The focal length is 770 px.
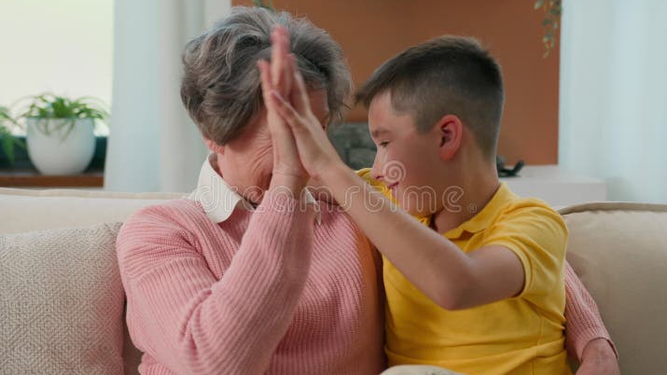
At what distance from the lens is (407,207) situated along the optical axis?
1.45 m

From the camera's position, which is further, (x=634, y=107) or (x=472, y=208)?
(x=634, y=107)

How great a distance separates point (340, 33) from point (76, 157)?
1288mm

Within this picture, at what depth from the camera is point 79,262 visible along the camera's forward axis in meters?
1.48

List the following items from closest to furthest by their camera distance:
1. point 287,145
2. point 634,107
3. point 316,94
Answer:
1. point 287,145
2. point 316,94
3. point 634,107

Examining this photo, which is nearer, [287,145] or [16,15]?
[287,145]

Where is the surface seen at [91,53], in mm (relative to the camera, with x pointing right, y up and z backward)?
(-1122, 622, -3574)

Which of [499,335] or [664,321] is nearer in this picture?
[499,335]

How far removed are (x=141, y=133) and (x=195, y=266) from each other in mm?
2101

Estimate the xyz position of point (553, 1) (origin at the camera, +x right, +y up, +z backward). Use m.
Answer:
(0.94, 0.79, -3.27)

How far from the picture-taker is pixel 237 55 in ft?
4.47

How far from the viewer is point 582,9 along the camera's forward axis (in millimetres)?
3499

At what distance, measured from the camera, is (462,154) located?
146 centimetres

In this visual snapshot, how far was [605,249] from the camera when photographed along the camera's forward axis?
1.64 meters

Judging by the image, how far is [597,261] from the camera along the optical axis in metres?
1.63

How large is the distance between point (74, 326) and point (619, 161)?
281cm

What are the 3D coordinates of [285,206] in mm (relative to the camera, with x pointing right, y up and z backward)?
(-73, -29, -1175)

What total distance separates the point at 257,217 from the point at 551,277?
1.67ft

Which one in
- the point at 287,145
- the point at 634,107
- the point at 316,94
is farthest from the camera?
the point at 634,107

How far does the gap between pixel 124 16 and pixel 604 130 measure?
2205 mm

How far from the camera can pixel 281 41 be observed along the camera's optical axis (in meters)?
1.10

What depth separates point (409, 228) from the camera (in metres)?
1.14

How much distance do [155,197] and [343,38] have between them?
1889 mm
